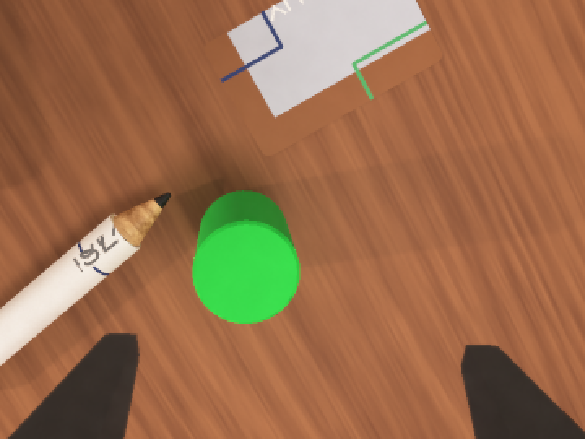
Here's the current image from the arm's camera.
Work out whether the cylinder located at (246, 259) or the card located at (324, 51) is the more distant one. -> card
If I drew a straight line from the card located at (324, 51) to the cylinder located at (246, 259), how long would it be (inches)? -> 3.7
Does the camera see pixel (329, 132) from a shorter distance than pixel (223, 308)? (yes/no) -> No
